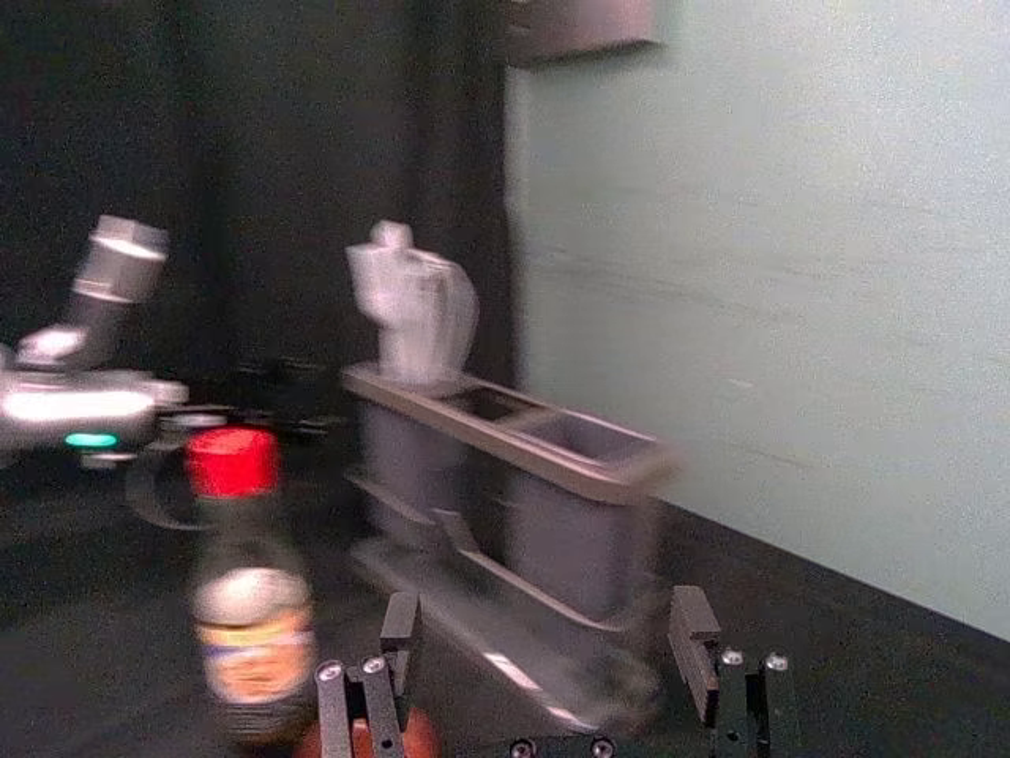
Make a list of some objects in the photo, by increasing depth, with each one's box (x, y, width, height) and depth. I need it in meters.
red round object: [186, 426, 93, 71], 0.274 m
sauce bottle with red cap: [186, 428, 130, 319], 0.296 m
gray plastic utensil holder: [344, 365, 330, 254], 0.316 m

